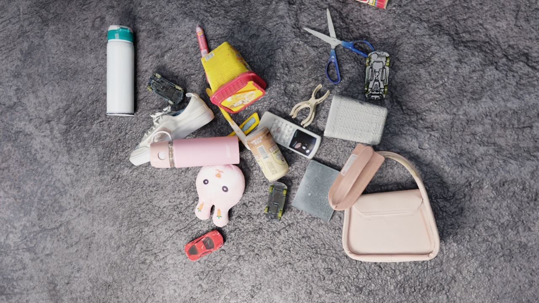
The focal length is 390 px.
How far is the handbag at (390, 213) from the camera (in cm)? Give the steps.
Opposite edges: (390, 151), (390, 262)
Actual size ≈ 23.6 cm
Size in pixels = 262 - 151 = 111 px
Distance = focal length · actual size / size in pixels = 390 · 23.6 / 111 = 82.9 cm
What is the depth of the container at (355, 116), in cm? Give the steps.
Opposite edges: (328, 114), (383, 129)
Actual size ≈ 12.1 cm
Size in pixels = √((383 - 328)² + (129 - 114)²) = 57 px
Distance = focal length · actual size / size in pixels = 390 · 12.1 / 57 = 82.8 cm
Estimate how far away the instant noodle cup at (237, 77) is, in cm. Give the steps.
Opposite edges: (210, 51), (248, 105)
Actual size ≈ 15.0 cm
Size in pixels = √((248 - 210)² + (105 - 51)²) = 66 px
Distance = focal length · actual size / size in pixels = 390 · 15.0 / 66 = 88.6 cm
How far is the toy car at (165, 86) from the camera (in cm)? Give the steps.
Opposite edges: (148, 79), (182, 99)
Actual size ≈ 9.8 cm
Size in pixels = √((182 - 148)² + (99 - 79)²) = 39 px
Distance = focal length · actual size / size in pixels = 390 · 9.8 / 39 = 98.0 cm
